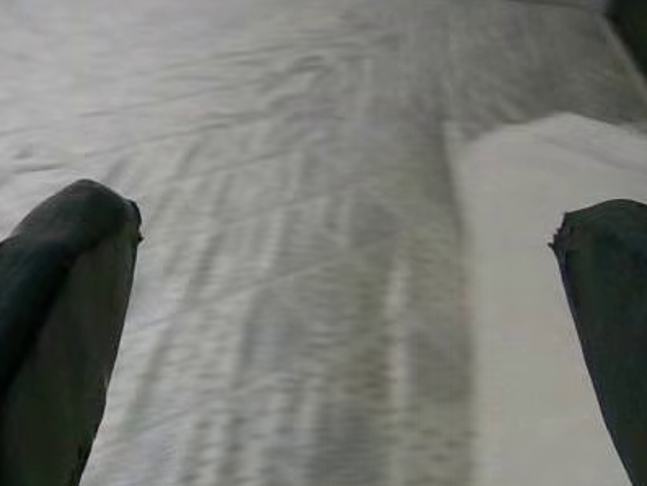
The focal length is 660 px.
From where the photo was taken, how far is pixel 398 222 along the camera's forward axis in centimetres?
76.5

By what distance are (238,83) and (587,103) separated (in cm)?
53.2

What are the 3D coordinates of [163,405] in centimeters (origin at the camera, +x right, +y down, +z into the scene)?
(-13.0, 13.1, 54.5)

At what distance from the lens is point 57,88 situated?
92.8 centimetres

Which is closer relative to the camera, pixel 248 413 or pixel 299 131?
pixel 248 413

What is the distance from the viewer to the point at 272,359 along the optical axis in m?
0.593

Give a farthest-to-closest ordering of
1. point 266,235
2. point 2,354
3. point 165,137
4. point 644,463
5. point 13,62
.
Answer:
point 13,62 > point 165,137 > point 266,235 > point 644,463 > point 2,354

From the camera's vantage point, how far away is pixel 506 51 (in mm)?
1151

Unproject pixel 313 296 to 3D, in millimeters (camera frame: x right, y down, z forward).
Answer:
(-10, 52, 660)

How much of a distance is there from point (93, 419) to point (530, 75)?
1103 millimetres

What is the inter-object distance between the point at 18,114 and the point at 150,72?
0.695 feet

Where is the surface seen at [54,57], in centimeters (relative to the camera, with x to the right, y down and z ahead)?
(-42.0, -28.8, 100.1)

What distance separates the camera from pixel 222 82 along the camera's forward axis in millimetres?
982

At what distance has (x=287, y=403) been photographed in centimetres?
56.0

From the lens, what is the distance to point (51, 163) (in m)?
0.786

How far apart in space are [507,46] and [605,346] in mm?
1171

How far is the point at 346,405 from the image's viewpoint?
1.861 ft

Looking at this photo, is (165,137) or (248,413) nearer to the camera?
(248,413)

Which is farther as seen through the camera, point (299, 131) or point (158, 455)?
point (299, 131)

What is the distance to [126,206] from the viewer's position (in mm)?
97

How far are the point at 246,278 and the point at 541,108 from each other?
1.892 feet

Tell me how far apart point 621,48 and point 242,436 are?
1.015 meters

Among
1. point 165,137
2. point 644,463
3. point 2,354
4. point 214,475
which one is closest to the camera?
point 2,354
